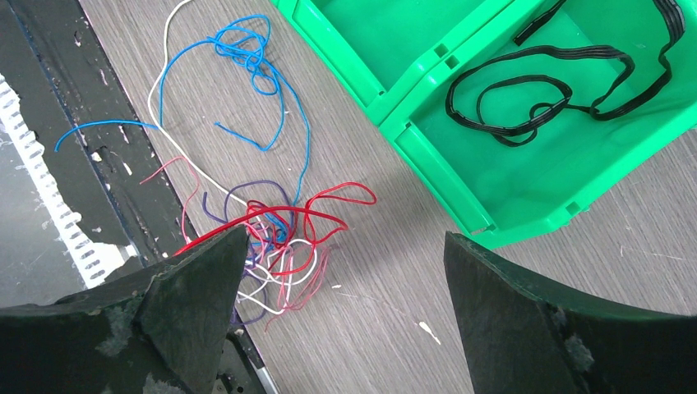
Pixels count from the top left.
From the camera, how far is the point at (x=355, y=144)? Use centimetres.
30.4
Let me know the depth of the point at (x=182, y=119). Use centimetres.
32.3
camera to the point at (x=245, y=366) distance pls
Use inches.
12.9
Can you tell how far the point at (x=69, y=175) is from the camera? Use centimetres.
33.9
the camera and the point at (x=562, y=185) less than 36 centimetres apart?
yes
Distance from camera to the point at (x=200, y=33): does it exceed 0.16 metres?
yes
